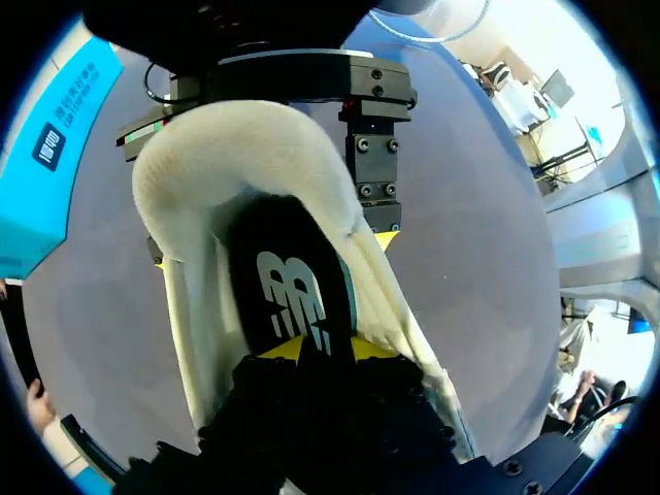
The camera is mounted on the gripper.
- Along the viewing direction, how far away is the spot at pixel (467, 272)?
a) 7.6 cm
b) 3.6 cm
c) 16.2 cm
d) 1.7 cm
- c)
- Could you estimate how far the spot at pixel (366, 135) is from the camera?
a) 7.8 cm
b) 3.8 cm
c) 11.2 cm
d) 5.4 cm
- a)
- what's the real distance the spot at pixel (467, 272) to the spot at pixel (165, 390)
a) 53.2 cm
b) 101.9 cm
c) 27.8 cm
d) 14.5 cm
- c)
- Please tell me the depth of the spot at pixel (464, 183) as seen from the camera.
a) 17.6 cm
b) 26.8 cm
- a)
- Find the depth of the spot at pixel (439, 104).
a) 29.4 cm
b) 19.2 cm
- b)
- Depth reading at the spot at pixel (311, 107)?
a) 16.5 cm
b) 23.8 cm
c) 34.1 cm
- a)
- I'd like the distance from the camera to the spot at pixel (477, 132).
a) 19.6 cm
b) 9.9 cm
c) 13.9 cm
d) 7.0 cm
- a)
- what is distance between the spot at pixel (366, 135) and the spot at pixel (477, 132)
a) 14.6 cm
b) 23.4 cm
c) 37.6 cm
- b)
